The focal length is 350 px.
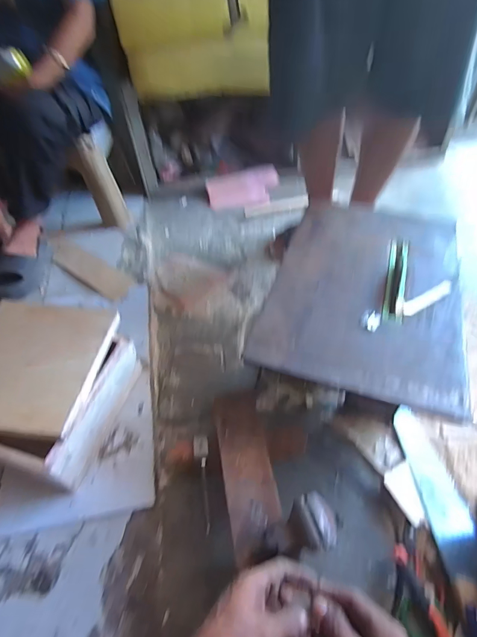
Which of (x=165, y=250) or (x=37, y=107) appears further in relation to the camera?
(x=165, y=250)

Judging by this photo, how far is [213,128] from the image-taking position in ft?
4.130

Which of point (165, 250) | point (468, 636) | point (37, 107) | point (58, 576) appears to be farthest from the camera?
point (165, 250)

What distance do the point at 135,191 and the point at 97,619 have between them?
47.42 inches

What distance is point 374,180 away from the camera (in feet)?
2.997

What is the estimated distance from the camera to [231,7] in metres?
0.655

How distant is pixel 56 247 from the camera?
1072 mm

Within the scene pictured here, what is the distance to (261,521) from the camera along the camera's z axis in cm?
52.4

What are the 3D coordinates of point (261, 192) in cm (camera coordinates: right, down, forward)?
(8.5, -46.1, 129.2)

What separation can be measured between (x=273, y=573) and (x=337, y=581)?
9.30 inches

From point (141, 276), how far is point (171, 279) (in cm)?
8.8

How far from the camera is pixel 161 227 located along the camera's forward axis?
1200mm

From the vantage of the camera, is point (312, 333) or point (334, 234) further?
point (334, 234)

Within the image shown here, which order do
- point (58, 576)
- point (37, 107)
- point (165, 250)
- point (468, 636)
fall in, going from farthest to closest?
point (165, 250), point (37, 107), point (58, 576), point (468, 636)

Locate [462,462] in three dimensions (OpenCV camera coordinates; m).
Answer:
(0.415, 0.267, 0.653)

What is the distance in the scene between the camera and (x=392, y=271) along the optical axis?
0.669 metres

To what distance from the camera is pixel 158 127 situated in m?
1.228

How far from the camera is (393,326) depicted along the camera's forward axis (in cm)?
58.6

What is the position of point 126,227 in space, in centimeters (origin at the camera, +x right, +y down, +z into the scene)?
(-37.4, -30.2, 117.3)

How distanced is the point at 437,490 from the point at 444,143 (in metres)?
1.242

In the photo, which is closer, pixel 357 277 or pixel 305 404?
pixel 357 277

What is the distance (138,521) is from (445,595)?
1.655ft

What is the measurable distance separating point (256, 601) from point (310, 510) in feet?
0.441
